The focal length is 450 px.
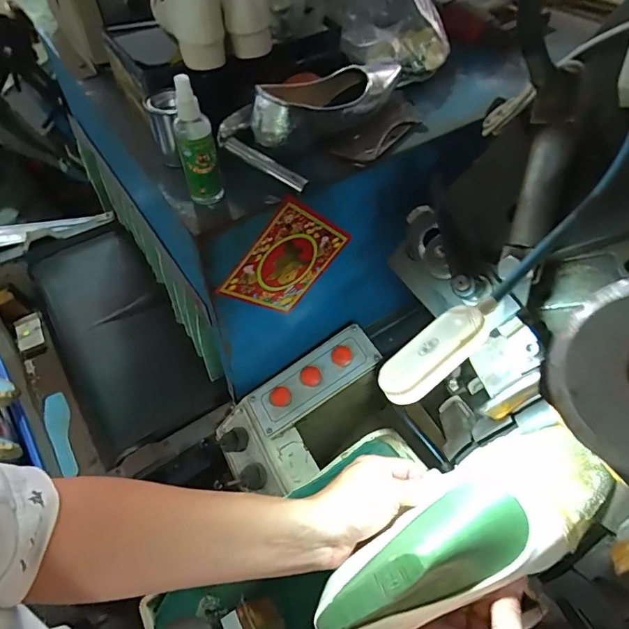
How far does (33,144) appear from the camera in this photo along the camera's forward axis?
5.183ft

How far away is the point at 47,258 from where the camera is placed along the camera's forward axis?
3.638 ft

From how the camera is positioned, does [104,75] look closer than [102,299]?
Yes

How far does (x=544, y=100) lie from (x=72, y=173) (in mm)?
1599

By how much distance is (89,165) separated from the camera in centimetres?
101.3

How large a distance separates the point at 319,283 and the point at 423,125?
273 mm

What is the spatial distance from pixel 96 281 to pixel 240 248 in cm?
75.1

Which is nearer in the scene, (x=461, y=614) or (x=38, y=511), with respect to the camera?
(x=38, y=511)

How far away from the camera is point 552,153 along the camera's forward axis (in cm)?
33.4

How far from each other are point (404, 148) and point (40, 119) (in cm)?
133.7

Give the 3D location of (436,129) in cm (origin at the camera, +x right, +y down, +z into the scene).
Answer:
(17.3, -26.3, 63.8)

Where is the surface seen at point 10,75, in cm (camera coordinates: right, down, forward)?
(-87.2, -68.4, 128.9)

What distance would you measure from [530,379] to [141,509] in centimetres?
33.3

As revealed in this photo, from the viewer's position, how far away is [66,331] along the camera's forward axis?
1.024 metres

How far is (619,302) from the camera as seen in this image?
0.111m

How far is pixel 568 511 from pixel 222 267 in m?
0.426

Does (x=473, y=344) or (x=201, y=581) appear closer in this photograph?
(x=473, y=344)

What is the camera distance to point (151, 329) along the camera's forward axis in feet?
3.309

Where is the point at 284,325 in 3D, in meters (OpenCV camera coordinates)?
(-0.049, 0.017, 0.724)

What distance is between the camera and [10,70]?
4.162 feet

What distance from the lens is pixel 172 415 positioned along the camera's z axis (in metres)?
0.873

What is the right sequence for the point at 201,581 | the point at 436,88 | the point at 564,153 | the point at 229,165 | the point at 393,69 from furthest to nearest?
the point at 436,88
the point at 393,69
the point at 229,165
the point at 201,581
the point at 564,153

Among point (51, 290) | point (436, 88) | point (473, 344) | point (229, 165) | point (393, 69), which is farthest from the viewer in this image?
point (51, 290)
